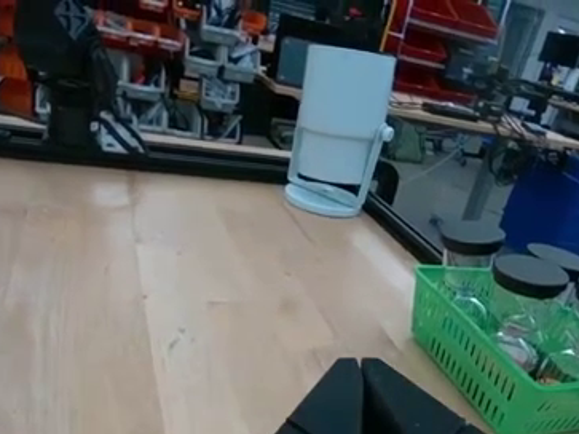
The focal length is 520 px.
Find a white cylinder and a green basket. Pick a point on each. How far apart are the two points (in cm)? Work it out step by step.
White cylinder: pixel (348, 74), depth ~ 57.2 cm
Green basket: pixel (530, 409), depth ~ 31.6 cm
Difference across the image ~ 32.5 cm
Depth difference = 57.2 - 31.6 = 25.6 cm
Total distance = sqrt(difference across the image**2 + depth difference**2) = sqrt(32.5**2 + 25.6**2) = 41.4 cm
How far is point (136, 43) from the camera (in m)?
1.969
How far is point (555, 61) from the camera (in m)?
3.978
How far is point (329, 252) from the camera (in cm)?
54.7
